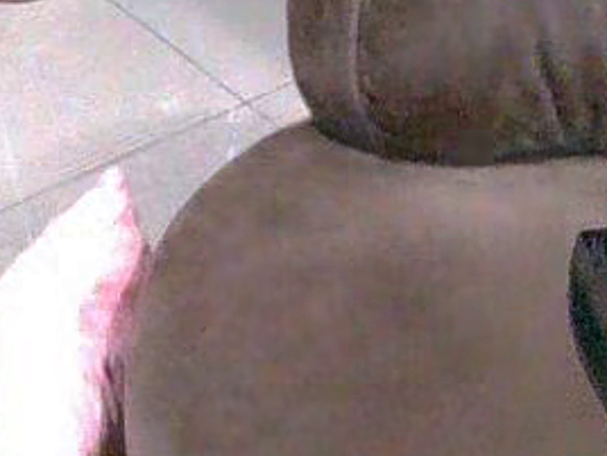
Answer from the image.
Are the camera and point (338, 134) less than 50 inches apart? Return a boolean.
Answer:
True
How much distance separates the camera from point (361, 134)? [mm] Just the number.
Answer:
627
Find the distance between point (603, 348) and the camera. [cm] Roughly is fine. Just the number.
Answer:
10
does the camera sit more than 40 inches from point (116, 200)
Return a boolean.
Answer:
False
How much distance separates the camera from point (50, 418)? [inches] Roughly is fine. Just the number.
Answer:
20
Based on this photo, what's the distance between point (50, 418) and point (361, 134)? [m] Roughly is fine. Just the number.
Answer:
0.28
